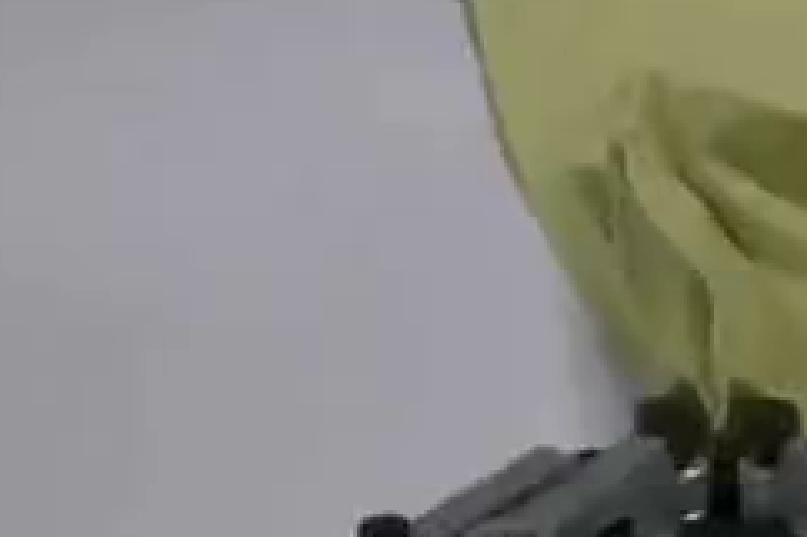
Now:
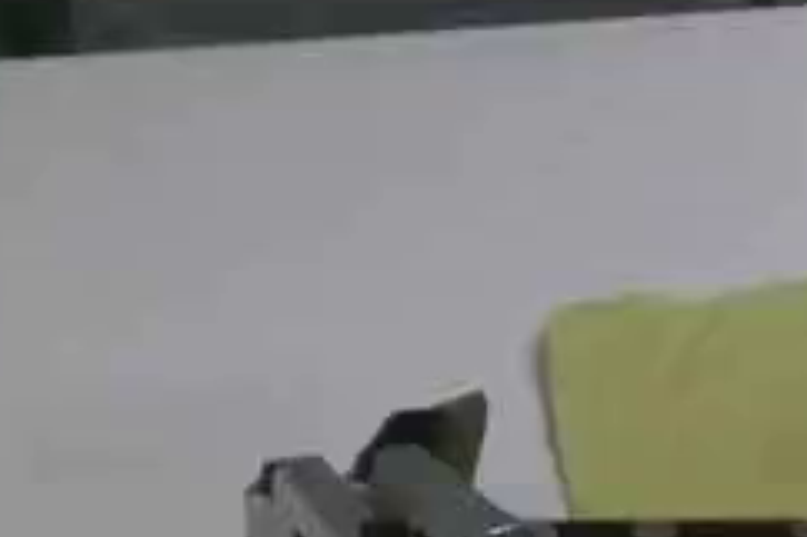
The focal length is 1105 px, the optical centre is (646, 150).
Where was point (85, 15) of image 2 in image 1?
out of view
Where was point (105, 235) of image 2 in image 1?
out of view
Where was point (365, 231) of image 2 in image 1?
out of view
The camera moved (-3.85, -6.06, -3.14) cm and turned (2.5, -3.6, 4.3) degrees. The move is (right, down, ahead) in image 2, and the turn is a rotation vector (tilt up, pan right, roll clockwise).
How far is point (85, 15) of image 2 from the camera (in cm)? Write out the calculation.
In image 1: out of view, so can't triangulate
Estimated depth ≈ 137.3 cm
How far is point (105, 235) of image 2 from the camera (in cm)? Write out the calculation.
In image 1: out of view, so can't triangulate
Estimated depth ≈ 44.3 cm
